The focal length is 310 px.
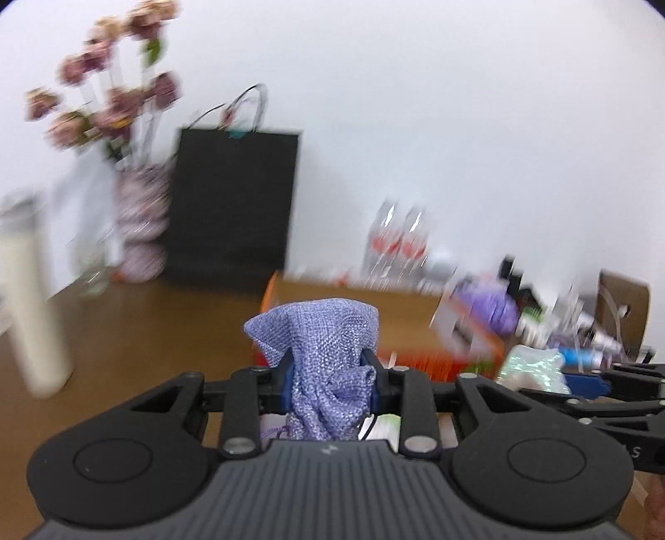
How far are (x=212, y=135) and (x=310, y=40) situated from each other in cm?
31.6

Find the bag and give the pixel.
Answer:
(536, 370)

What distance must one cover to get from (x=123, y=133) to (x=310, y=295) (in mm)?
459

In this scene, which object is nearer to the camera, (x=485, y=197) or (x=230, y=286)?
(x=230, y=286)

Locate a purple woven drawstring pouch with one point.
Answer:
[320, 332]

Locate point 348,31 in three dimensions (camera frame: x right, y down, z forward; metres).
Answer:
(0.038, -0.560, 0.538)

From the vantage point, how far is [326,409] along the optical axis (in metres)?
0.115

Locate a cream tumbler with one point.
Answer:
(29, 308)

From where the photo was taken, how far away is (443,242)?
2.378ft

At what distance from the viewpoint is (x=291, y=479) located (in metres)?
0.049

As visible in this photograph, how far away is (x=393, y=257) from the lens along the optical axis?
672mm

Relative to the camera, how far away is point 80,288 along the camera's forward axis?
48.1 centimetres

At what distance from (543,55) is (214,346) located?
3.547ft

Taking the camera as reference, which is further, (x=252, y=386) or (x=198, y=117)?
(x=198, y=117)

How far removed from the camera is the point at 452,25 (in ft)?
1.750

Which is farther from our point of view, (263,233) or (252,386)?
(263,233)

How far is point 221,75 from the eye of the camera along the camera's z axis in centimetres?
55.3

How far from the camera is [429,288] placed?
70.4 centimetres

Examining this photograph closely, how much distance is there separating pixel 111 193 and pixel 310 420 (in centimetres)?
78.7

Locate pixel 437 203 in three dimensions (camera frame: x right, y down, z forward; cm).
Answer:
(24.9, -17.8, 69.1)
